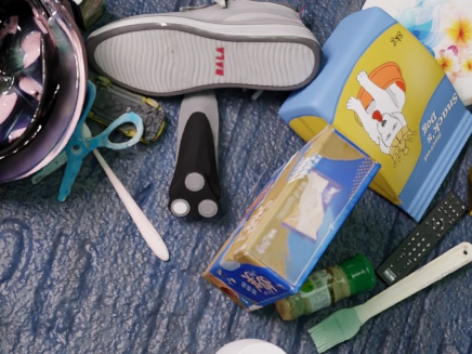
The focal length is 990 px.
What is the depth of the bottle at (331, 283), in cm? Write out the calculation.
Edge pixels: (275, 308), (373, 268)
Physical size across the view ≈ 11.6 cm
Size in the image = √((373 - 275)² + (308 - 268)²) = 106 px
Depth = focal length × physical size / size in the image = 990 × 11.6 / 106 = 108.3 cm
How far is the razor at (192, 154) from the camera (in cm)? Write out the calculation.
Edge pixels: (203, 91), (197, 215)
Physical size across the view ≈ 13.8 cm
Size in the image = √((203 - 197)² + (215 - 91)²) = 124 px
Depth = focal length × physical size / size in the image = 990 × 13.8 / 124 = 110.2 cm
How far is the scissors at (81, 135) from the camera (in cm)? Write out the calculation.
Edge pixels: (95, 87), (31, 181)
Physical size across the view ≈ 12.3 cm
Size in the image = √((95 - 31)² + (181 - 87)²) = 114 px
Depth = focal length × physical size / size in the image = 990 × 12.3 / 114 = 106.8 cm
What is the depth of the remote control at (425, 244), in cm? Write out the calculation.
Edge pixels: (461, 199), (383, 282)
Physical size across the view ≈ 13.2 cm
Size in the image = √((461 - 383)² + (282 - 199)²) = 114 px
Depth = focal length × physical size / size in the image = 990 × 13.2 / 114 = 114.6 cm
